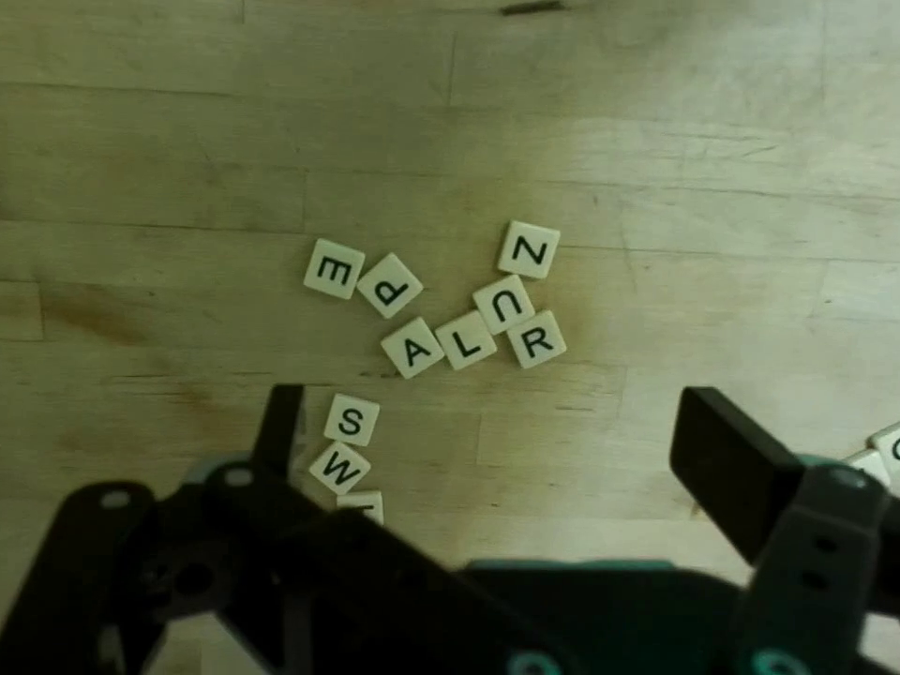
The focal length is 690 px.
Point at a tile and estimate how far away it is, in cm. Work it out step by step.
Pixel: (467, 340)
Opposite edges: (444, 351), (488, 329)
Size in the image = sqrt((488 - 444)**2 + (351 - 329)**2) = 49 px
Real size ~ 1.9 cm
Depth = focal length * real size / size in the image = 690 * 1.9 / 49 = 26.8 cm
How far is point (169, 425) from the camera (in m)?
0.277
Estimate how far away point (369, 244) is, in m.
0.256
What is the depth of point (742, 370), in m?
0.276
